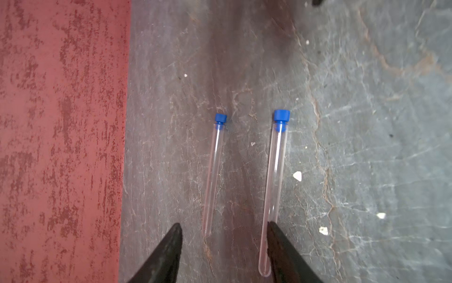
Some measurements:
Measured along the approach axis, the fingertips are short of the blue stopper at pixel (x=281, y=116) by 10 centimeters.
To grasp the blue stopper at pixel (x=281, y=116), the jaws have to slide right.
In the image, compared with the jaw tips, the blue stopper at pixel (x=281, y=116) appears higher.
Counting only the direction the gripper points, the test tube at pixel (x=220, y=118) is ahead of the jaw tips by 15 centimeters.
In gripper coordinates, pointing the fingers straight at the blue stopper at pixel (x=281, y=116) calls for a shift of 6 centimeters right and 3 centimeters up.
